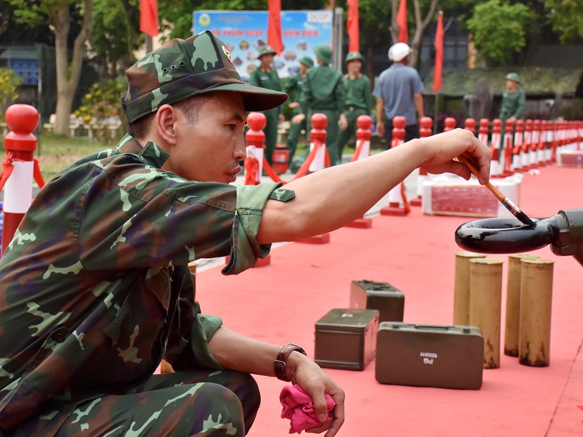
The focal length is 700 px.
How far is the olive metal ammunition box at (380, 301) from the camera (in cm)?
389.1
